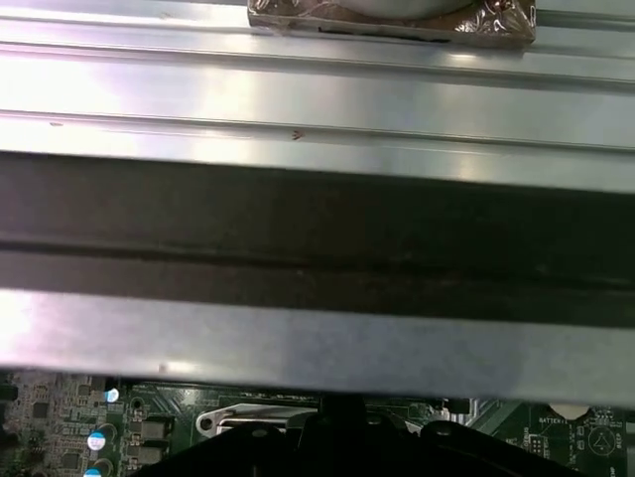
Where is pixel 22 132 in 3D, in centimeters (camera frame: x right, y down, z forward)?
(-16.0, -6.0, 21.3)

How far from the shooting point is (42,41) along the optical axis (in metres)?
0.218

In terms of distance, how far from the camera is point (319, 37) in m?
0.222

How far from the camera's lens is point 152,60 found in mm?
219

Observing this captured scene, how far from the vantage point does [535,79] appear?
22.2 centimetres

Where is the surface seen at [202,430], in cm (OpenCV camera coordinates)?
(-5.0, 8.3, 17.3)

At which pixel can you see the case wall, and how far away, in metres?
(317, 99), 0.220 metres

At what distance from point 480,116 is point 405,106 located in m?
0.043

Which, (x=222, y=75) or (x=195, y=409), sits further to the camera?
(x=222, y=75)

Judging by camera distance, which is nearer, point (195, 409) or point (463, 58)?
point (195, 409)

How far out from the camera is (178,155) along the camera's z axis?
0.216 metres

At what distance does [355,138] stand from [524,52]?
110 millimetres

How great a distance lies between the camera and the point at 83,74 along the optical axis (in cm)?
21.7

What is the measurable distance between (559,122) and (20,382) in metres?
0.303

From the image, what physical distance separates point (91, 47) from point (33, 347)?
0.537ft

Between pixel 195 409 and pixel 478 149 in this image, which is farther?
pixel 478 149

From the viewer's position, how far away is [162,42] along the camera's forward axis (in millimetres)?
220

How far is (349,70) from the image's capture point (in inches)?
8.72
